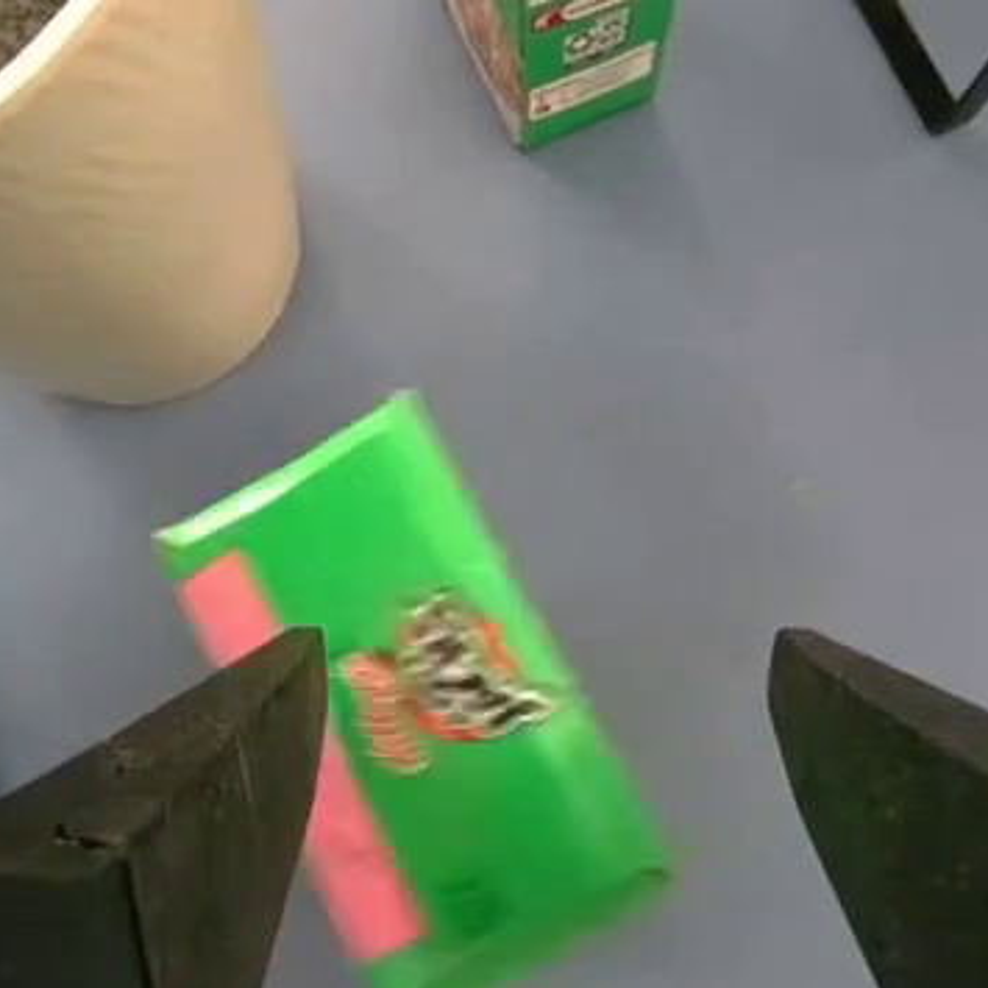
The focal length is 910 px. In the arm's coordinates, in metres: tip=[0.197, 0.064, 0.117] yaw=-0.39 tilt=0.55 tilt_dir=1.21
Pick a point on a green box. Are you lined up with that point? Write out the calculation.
Green box: pixel (569, 54)
Where the gripper would land: (519, 683)
Error right in the image ≈ 0.013 m
Error up in the image ≈ 0.158 m
Image right, in the arm's axes = (cos(yaw), sin(yaw)) = (cos(-0.39), sin(-0.39)) = (0.925, -0.380)
Image up, in the arm's axes = (-sin(yaw), cos(yaw)) = (0.380, 0.925)
Move = error right × image right + error up × image up = 0.013 × (0.925, -0.380) + 0.158 × (0.380, 0.925) = (0.072, 0.141) m
Target = tip + move = (0.197, 0.064) + (0.072, 0.141) = (0.269, 0.205) m
Distance to move = √(0.072² + 0.141²) = 0.158 m
Lined up (within 0.02 m)? 0.158 ≥ 0.02, so no
